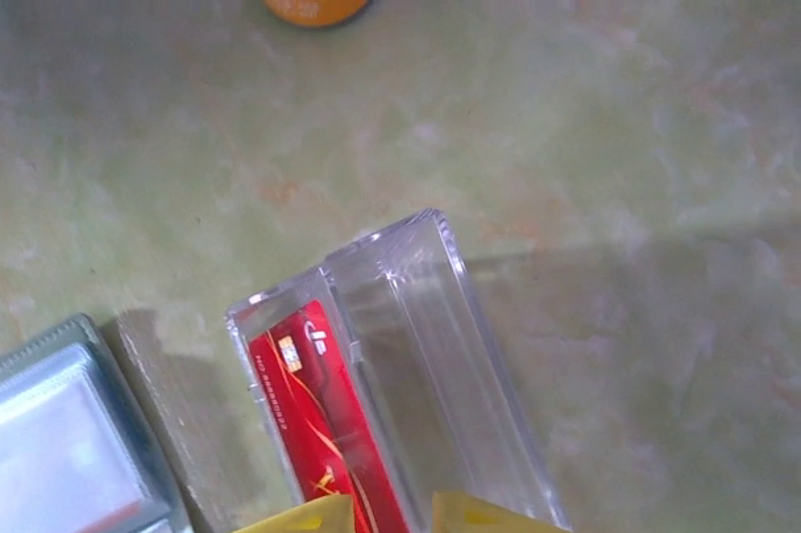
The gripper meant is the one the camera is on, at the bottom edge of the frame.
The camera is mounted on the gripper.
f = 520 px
the red credit card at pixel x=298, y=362 distance along gripper axis (mm):
68
the red credit card lateral offset from jaws (mm; count left as positive):
+28
